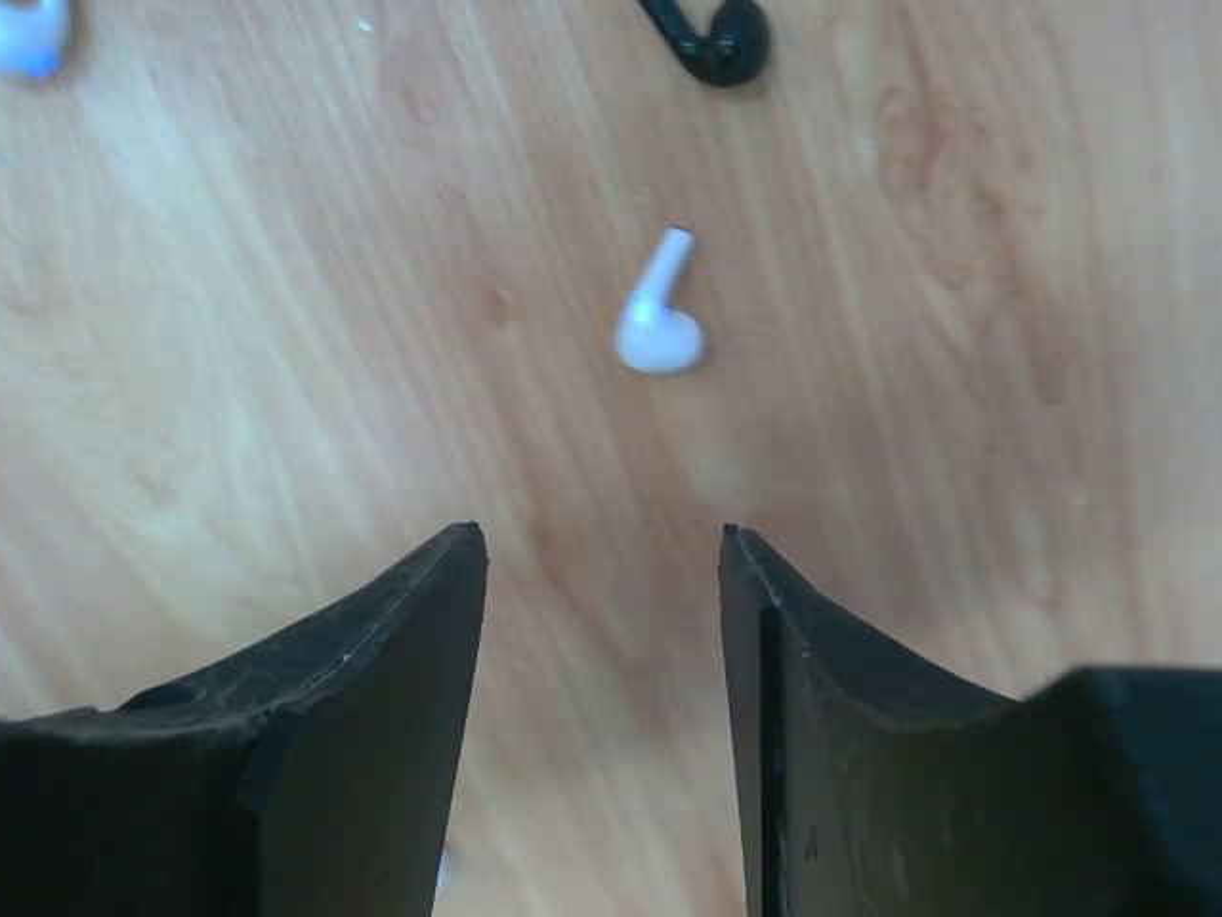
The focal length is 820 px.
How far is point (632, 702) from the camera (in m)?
0.210
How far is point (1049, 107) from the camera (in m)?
0.181
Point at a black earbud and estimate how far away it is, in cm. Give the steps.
Location: (726, 58)
Opposite edges: (667, 43), (770, 43)
Apparent span = 770 - 667 = 103 px
Real span ~ 2.1 cm
Depth = focal length * real span / apparent span = 820 * 2.1 / 103 = 16.7 cm
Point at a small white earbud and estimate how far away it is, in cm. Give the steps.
Location: (659, 333)
Opposite edges: (651, 259), (663, 373)
Apparent span = sqrt((663 - 651)**2 + (373 - 259)**2) = 115 px
Real span ~ 2.5 cm
Depth = focal length * real span / apparent span = 820 * 2.5 / 115 = 17.8 cm
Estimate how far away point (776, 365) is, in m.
0.192
